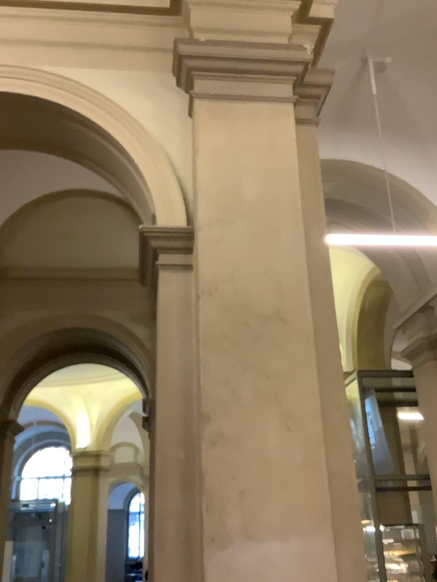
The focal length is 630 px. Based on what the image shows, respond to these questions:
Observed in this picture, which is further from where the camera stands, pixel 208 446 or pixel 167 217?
pixel 167 217

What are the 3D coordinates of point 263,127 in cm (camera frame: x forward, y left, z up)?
(329, -24, 87)

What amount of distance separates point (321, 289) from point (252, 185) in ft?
2.08

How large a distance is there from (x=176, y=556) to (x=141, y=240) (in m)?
1.50

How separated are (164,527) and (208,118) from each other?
202 centimetres

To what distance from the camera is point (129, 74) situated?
11.6 ft

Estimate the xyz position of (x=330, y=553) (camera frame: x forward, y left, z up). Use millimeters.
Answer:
(2566, -452, -1061)

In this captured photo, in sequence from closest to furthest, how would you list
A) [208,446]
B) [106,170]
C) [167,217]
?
[208,446] < [167,217] < [106,170]

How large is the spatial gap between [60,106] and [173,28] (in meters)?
0.83

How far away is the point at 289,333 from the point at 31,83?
78.7 inches

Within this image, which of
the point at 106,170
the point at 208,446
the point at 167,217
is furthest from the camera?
the point at 106,170

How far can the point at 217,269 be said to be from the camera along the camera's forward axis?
297cm

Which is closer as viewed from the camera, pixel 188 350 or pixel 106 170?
pixel 188 350

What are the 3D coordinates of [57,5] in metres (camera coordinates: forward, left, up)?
(3.53, 0.92, 1.64)

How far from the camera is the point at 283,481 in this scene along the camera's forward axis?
2.63 m

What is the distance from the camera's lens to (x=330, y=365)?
3.05 m

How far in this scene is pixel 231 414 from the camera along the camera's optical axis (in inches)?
107

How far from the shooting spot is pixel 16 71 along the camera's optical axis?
3481 mm

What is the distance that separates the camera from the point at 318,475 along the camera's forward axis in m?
2.69

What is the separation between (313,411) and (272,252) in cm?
77

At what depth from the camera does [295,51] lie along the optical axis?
11.3ft

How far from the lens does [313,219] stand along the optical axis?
3.20 m
